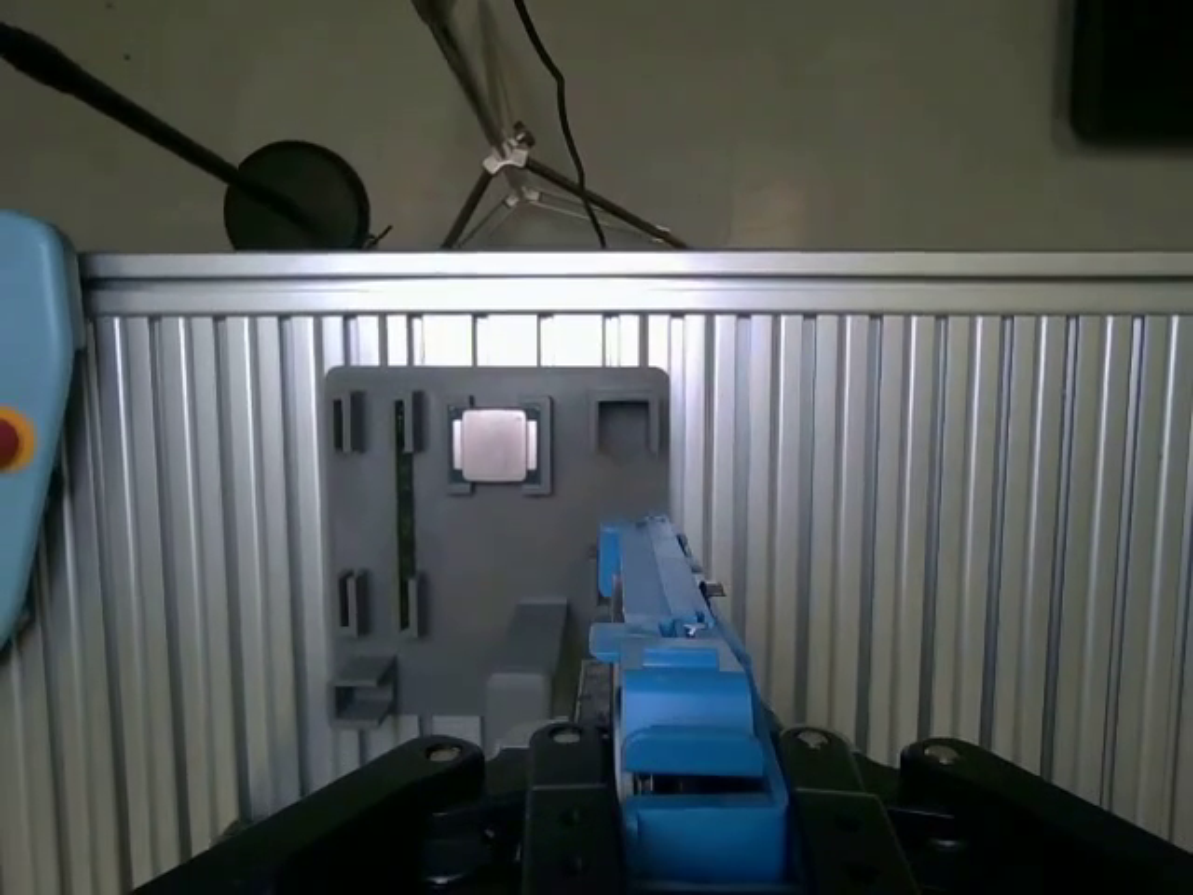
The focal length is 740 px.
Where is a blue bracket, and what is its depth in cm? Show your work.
Position in the image: (701, 774)
Endpoints: (617, 717), (756, 692)
Size in pixels = √((756 - 617)² + (717 - 692)²) = 141 px
Real size ≈ 2.2 cm
Distance = focal length · real size / size in pixels = 740 · 2.2 / 141 = 11.5 cm
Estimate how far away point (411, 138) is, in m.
1.22
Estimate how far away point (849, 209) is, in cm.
122.7
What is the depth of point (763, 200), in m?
1.22
